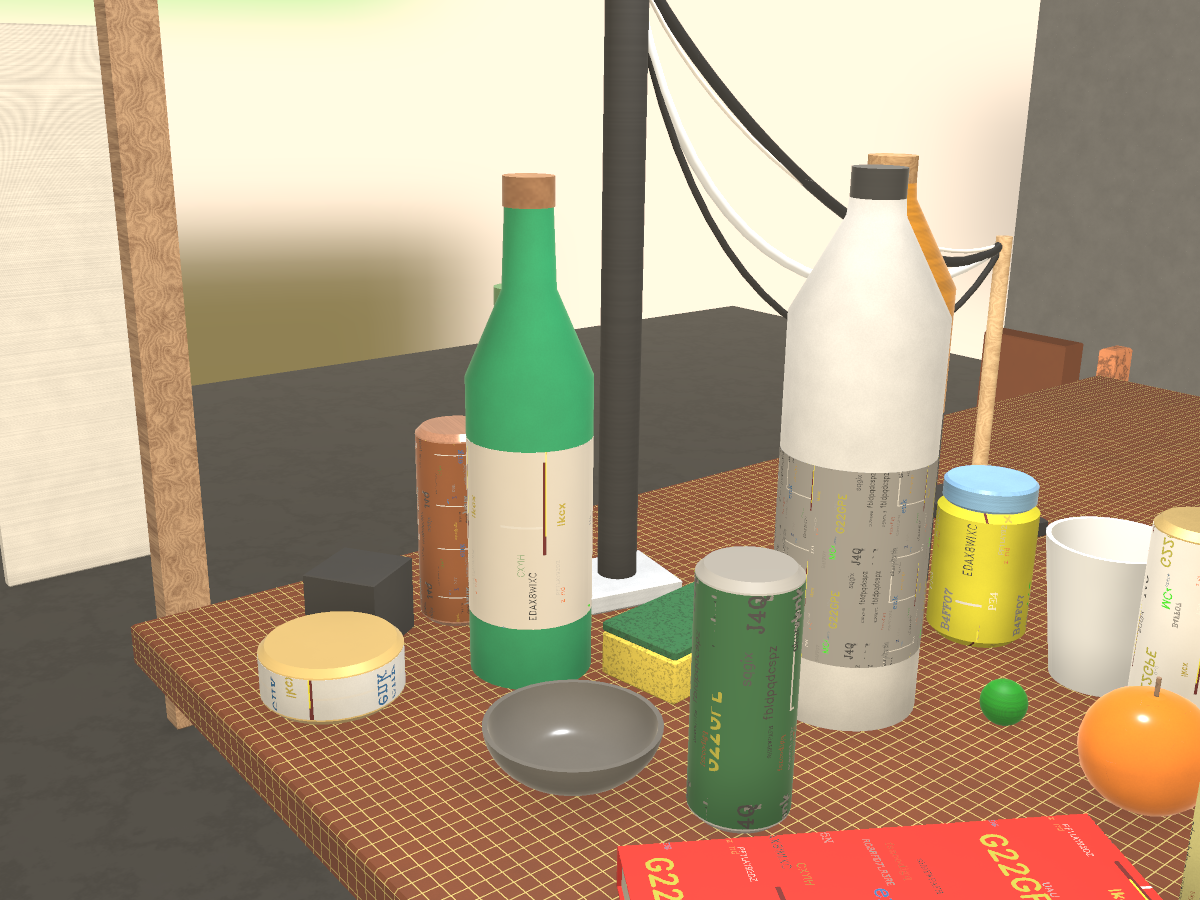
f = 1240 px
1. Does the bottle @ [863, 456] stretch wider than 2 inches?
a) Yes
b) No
a
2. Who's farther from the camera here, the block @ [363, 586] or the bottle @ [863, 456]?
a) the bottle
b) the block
b
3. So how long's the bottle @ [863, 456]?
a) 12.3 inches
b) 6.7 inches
a
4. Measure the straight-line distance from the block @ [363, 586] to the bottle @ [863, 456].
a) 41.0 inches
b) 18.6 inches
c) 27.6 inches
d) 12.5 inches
d
